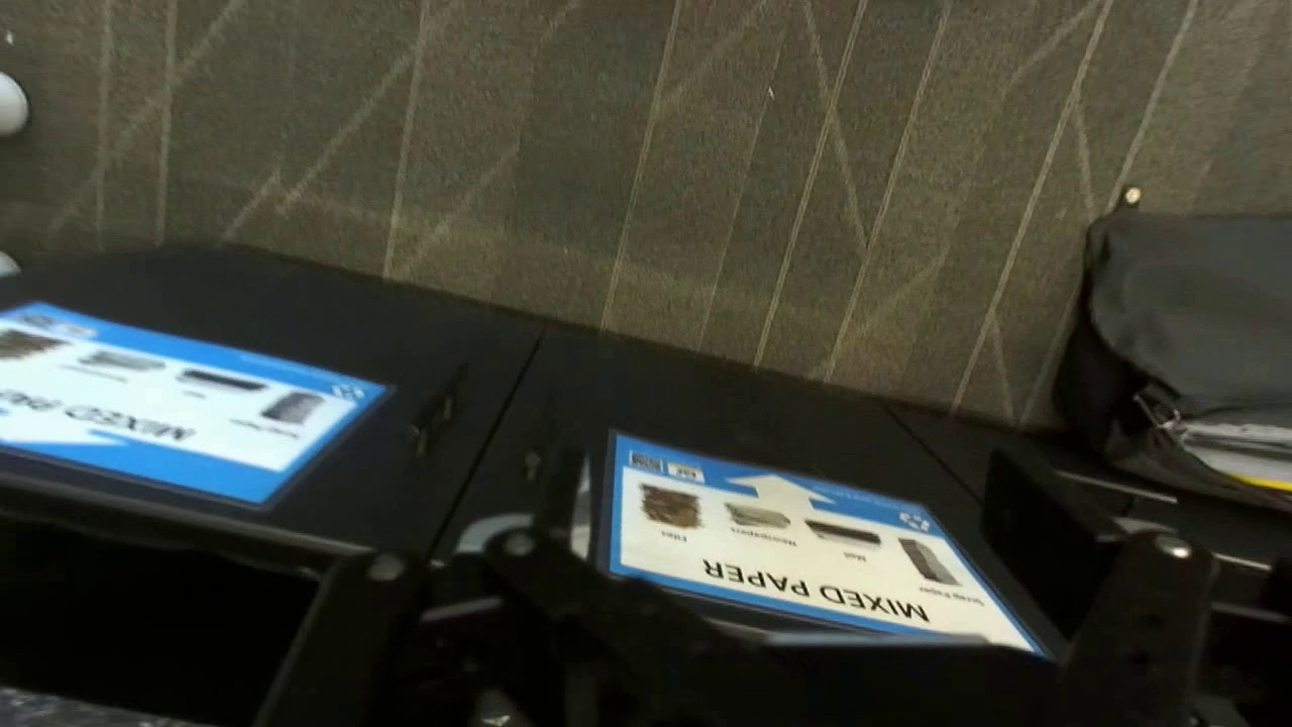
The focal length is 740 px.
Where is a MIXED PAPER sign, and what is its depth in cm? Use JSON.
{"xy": [796, 546], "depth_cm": 52.0}
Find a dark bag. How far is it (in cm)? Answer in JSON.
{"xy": [1200, 312], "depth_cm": 98.6}
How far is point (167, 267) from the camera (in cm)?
79.1
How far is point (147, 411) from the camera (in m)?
0.47
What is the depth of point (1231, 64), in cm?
98.2
